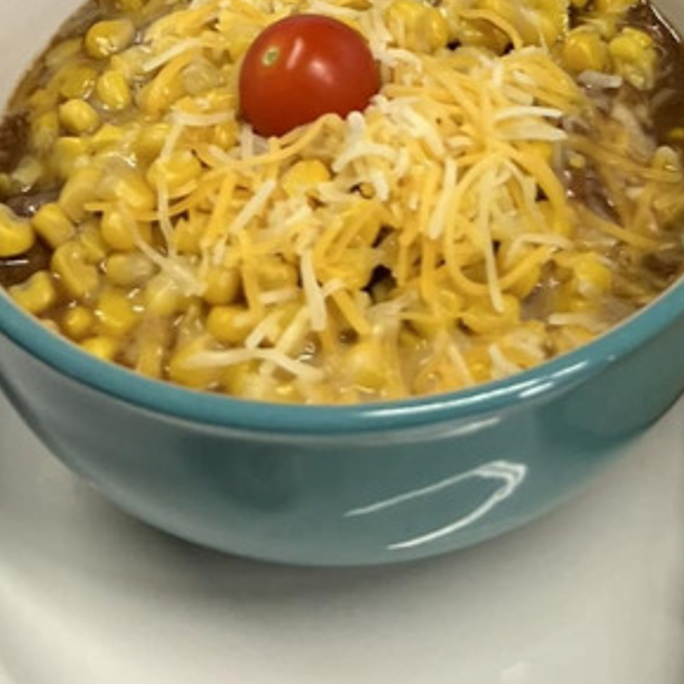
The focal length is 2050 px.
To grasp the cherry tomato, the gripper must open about 2.4 centimetres.
